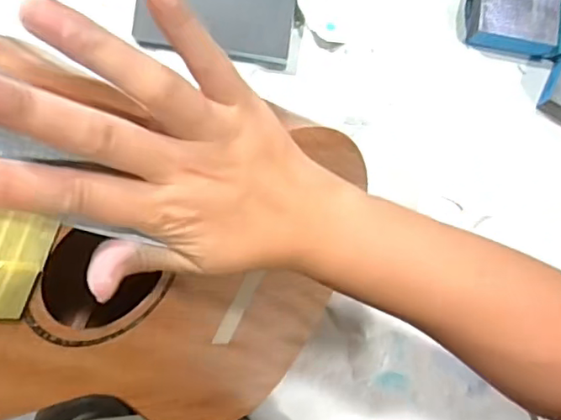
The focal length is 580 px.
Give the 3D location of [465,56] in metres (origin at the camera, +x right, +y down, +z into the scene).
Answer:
(0.158, -0.131, 0.492)

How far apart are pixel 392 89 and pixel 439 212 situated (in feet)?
0.357

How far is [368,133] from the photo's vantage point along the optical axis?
47.7cm

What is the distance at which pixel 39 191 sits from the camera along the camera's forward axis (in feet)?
0.695

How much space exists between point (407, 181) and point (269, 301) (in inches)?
7.02

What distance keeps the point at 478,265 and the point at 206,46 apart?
0.159 metres

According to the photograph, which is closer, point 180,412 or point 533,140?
point 180,412

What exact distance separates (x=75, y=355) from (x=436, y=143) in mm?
330

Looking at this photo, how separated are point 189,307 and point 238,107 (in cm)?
11.6

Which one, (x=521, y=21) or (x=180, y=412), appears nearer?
(x=180, y=412)

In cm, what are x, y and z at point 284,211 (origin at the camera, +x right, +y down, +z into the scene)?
(0.2, 0.1, 26.3)

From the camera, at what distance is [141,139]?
226 millimetres

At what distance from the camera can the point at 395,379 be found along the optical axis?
1.480 feet

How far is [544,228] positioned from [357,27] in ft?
0.763

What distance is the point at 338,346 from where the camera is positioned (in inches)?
17.84

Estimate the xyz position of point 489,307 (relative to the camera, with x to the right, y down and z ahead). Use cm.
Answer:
(10.1, 4.7, 27.1)

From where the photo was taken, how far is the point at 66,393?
0.905ft

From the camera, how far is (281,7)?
0.472 meters

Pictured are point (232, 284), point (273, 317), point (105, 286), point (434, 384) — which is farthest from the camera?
point (434, 384)

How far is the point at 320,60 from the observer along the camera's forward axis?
1.587 ft

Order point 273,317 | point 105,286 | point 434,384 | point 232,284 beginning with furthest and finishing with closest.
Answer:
point 434,384 → point 273,317 → point 232,284 → point 105,286

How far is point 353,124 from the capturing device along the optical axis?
1.557ft

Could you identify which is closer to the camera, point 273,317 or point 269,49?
point 273,317
